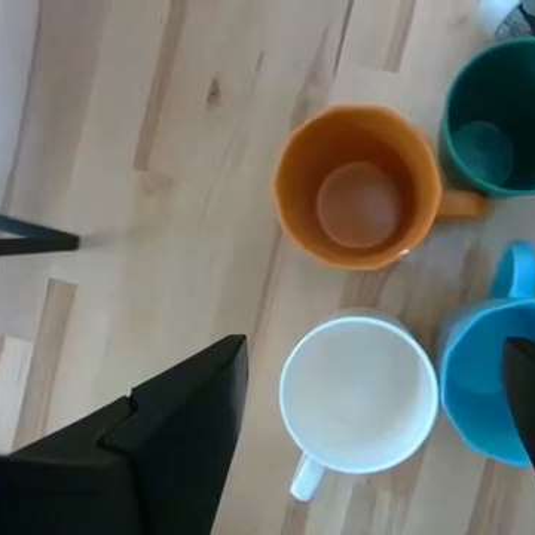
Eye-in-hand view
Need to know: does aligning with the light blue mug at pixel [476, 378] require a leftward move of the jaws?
No
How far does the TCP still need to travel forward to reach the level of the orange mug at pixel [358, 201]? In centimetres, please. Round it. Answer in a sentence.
In the gripper's forward direction, the gap from the tips to the orange mug at pixel [358, 201] measures 24 cm.
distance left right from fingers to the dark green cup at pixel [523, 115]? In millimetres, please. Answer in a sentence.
The side offset from the fingertips to the dark green cup at pixel [523, 115] works out to 110 mm to the right.
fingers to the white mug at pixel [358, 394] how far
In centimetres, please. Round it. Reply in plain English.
Straight-line range from the fingertips to the white mug at pixel [358, 394]: 22 cm.
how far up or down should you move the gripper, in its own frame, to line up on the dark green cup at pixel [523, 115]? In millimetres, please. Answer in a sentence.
For the arm to point straight at the dark green cup at pixel [523, 115], its up/down shift in gripper coordinates is 45 mm up.
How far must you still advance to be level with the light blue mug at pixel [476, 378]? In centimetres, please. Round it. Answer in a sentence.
Moving straight along its axis, the tool tip reaches the level of the light blue mug at pixel [476, 378] after 20 cm.
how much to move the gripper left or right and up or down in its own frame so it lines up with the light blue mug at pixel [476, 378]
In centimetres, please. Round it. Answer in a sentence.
In the gripper frame, pointing the fingers straight at the light blue mug at pixel [476, 378] calls for a shift of 9 cm to the right and 13 cm down.
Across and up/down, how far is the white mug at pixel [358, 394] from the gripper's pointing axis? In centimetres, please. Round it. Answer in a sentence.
In the gripper frame, pointing the fingers straight at the white mug at pixel [358, 394] calls for a shift of 1 cm to the right and 13 cm down.
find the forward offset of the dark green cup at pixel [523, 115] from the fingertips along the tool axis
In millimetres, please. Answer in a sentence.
Ignoring sideways offset, the dark green cup at pixel [523, 115] is ahead of the fingertips along the gripper's pointing direction by 222 mm.
